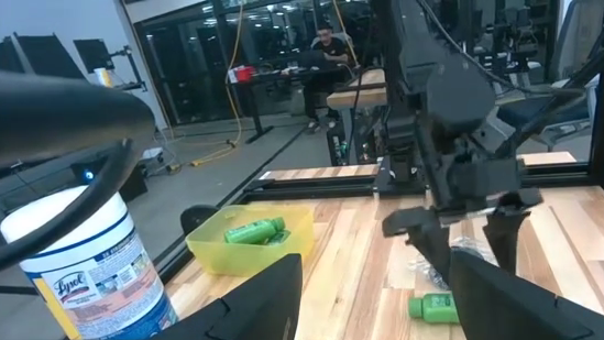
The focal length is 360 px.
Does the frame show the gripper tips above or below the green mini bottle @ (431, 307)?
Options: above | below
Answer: above
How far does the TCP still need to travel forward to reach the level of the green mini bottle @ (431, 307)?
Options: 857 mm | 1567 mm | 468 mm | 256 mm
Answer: 256 mm
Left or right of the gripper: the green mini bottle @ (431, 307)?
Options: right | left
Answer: right
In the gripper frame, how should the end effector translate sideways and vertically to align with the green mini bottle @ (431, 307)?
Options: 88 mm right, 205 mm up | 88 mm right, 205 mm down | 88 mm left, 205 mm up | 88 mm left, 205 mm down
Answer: 88 mm right, 205 mm down
